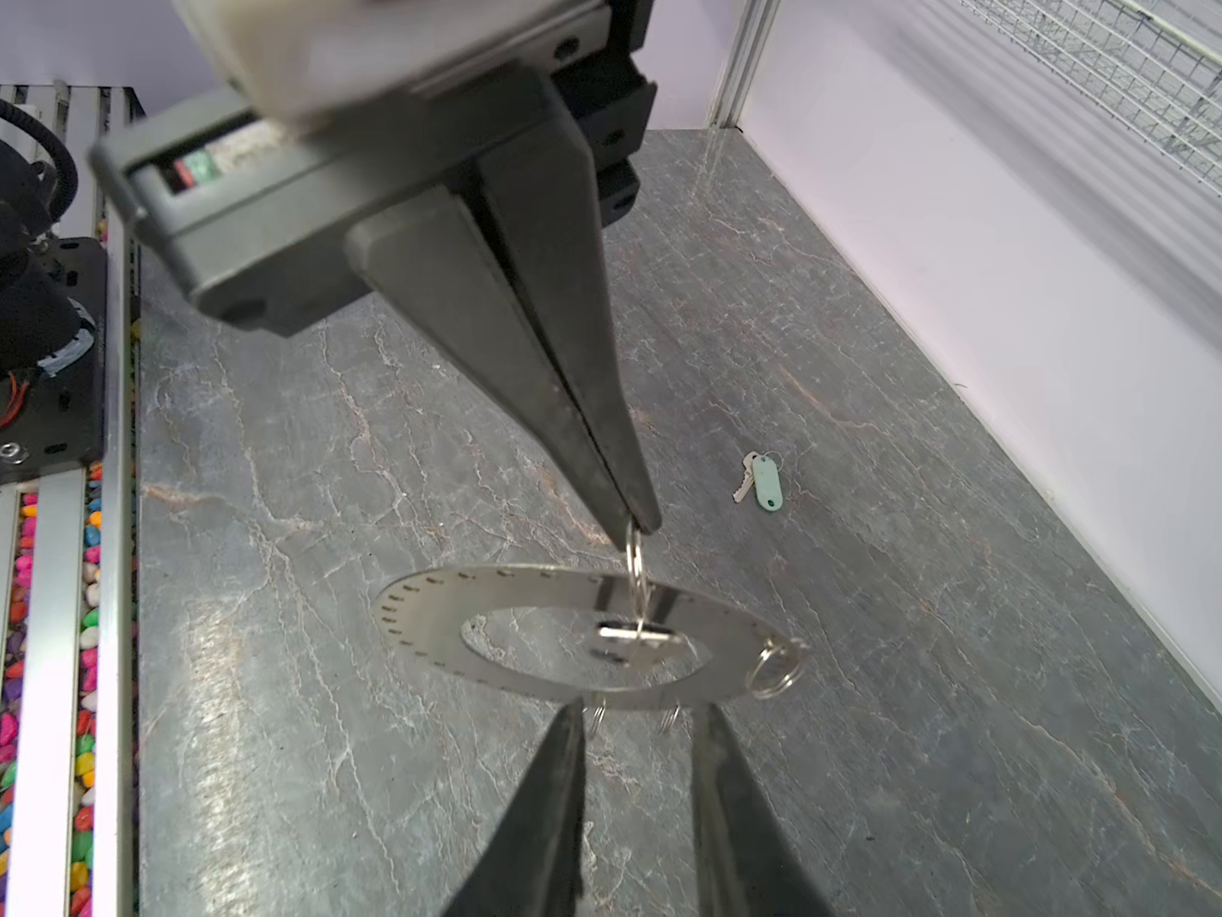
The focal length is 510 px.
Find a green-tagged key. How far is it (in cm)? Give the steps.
Pixel: (764, 469)
Opposite edges: (761, 455), (772, 510)
Span in the image = √((772 - 761)² + (510 - 455)²) = 56 px
Real span ≈ 4.7 cm
Depth = focal length · real span / span in the image = 510 · 4.7 / 56 = 42.8 cm
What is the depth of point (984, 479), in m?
0.503
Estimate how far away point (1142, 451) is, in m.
0.457
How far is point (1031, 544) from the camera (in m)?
0.474
